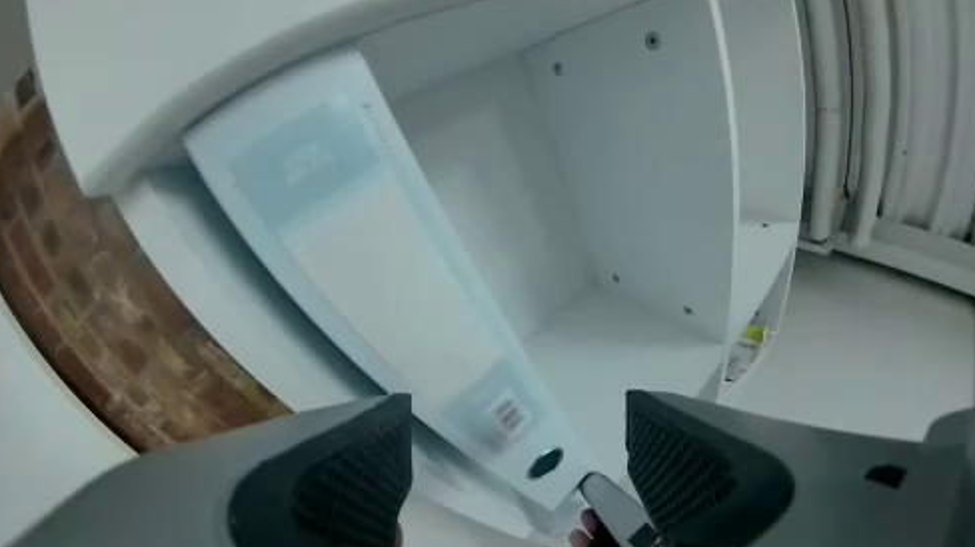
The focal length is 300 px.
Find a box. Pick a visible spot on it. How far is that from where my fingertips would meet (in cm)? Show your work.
Where the fingertips would meet: pixel (544, 386), depth ≈ 11.0 cm
Box: pixel (354, 250), depth ≈ 8.6 cm
Ahead = object depth − fingertip depth = 8.6 − 11.0 = -2.4 cm
Right of the fingertips ≈ -6.0 cm
Down from the fingertips ≈ -5.3 cm
Total distance = √(ahead² + right² + down²) = √((-2.4)² + (-6.0)² + (-5.3)²) = 8.4 cm
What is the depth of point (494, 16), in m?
0.127
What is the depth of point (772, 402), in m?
0.716
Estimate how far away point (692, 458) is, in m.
0.052
